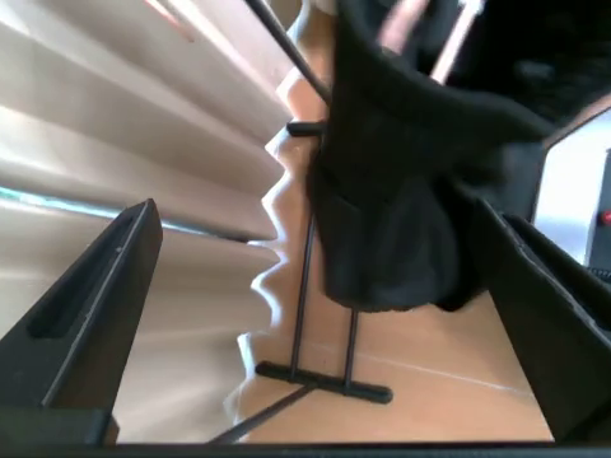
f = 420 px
Report the depth value at the point at column 35, row 27. Tell me briefly.
Depth: 53.6 cm.
What is the direct line distance between the point at column 35, row 27 and the point at column 437, row 412? Tell me briefly.
Estimated: 115.7 cm.
Which is nearer to us in this shot, the point at column 166, row 79 or the point at column 437, row 412? Tell me briefly.
The point at column 166, row 79 is in front.
The point at column 204, row 194 closer than 72 cm to the lens? Yes or no?
No
Which has the larger distance to the camera, the point at column 313, row 323 or the point at column 36, row 140? Tell me briefly.
The point at column 313, row 323, I'd say.
camera to the point at column 127, row 74 distance pls
Tell me briefly.
71.9 cm or so.
